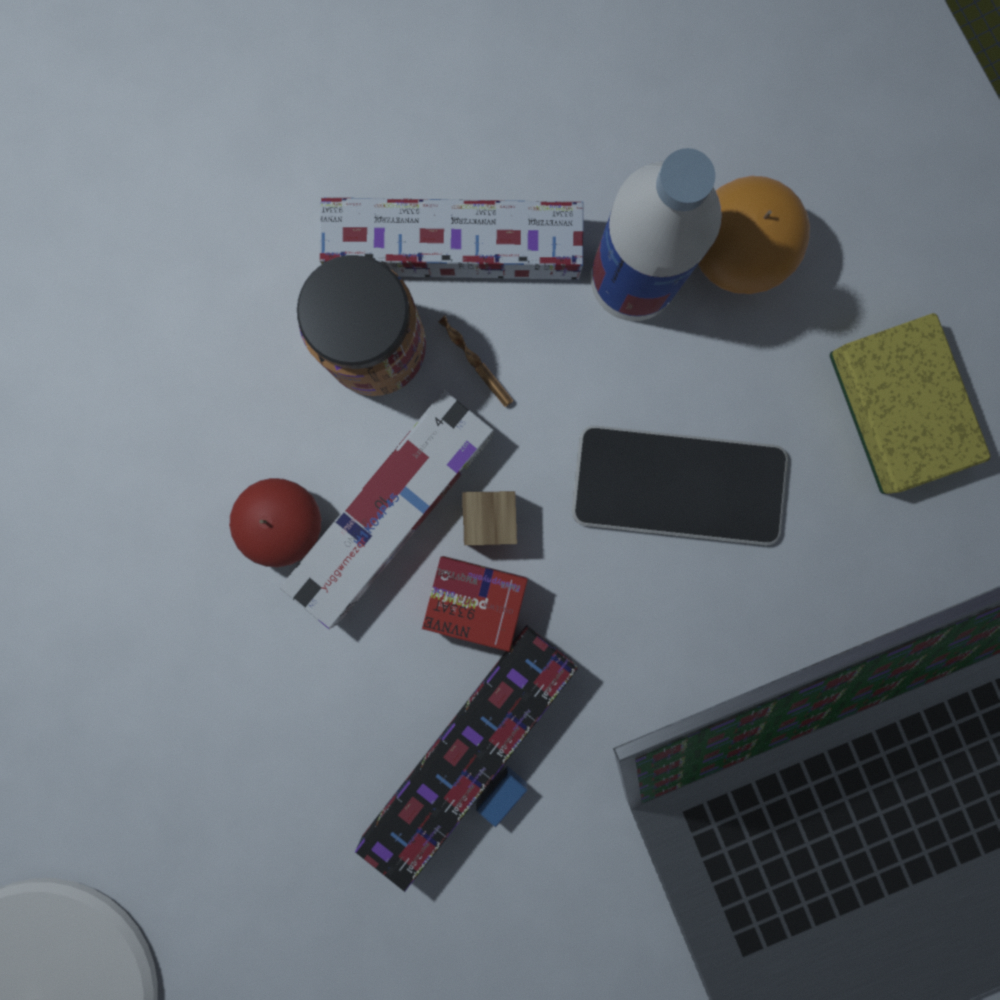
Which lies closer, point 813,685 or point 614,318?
point 813,685

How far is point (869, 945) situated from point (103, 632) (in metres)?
0.601

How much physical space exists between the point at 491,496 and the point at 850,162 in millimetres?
375

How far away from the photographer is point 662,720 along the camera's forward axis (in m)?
0.671

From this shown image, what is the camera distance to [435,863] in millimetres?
666

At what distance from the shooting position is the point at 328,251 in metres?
0.648

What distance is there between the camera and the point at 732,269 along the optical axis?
24.73 inches

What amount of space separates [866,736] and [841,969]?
16.7 cm

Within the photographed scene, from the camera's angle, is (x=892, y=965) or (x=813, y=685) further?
(x=892, y=965)

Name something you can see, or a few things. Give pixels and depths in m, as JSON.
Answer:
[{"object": "phone", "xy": [679, 485], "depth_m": 0.670}, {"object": "jar", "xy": [361, 324], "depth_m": 0.572}]

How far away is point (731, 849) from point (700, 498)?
254 mm

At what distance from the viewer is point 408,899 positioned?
665 millimetres

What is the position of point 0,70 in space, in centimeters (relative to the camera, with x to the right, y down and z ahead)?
(-37.9, -32.6, 69.1)

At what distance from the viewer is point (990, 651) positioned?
630 mm

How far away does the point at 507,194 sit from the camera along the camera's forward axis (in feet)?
2.256

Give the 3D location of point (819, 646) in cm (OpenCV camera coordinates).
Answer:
(23.7, 10.9, 67.4)

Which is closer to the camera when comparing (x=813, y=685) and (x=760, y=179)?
(x=813, y=685)

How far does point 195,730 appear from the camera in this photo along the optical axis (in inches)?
26.38
